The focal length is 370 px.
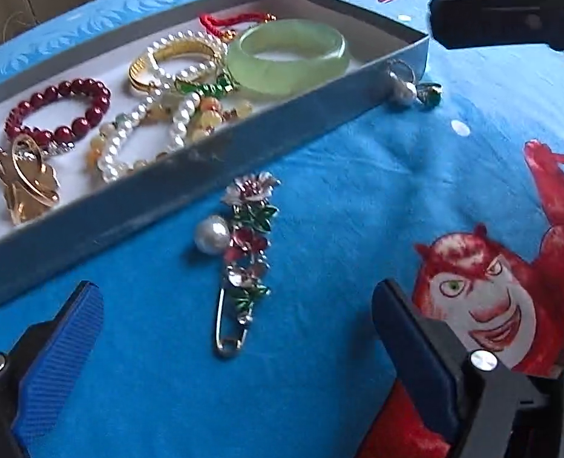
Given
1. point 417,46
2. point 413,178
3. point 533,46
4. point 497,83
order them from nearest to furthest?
point 413,178
point 417,46
point 497,83
point 533,46

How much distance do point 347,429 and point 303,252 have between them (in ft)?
0.224

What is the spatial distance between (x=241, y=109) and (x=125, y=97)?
0.087 metres

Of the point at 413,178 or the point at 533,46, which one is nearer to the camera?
the point at 413,178

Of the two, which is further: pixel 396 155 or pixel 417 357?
pixel 396 155

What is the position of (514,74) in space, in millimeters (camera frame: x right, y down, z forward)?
(181, -109, 227)

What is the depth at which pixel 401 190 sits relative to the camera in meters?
0.161

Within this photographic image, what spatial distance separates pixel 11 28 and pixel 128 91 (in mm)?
1002

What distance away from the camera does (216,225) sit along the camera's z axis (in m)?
0.141

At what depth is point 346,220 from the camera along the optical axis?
15.3 cm

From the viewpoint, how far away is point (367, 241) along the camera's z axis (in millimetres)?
146

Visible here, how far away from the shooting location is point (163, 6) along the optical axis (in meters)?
0.349

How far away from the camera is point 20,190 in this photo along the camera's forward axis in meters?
0.150

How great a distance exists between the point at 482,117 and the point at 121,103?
22.4 centimetres

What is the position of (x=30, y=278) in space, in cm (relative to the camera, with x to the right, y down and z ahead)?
(-10.2, 2.3, 12.8)

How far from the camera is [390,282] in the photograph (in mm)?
110

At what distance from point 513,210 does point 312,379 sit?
0.386 feet

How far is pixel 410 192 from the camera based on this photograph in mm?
160

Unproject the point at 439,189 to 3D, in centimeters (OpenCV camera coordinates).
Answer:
(7.3, -1.7, 16.1)

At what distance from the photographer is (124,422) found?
10.3 centimetres

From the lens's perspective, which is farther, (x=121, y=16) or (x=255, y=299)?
(x=121, y=16)

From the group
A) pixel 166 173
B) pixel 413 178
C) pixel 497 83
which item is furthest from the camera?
pixel 497 83

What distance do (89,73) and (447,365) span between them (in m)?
0.284
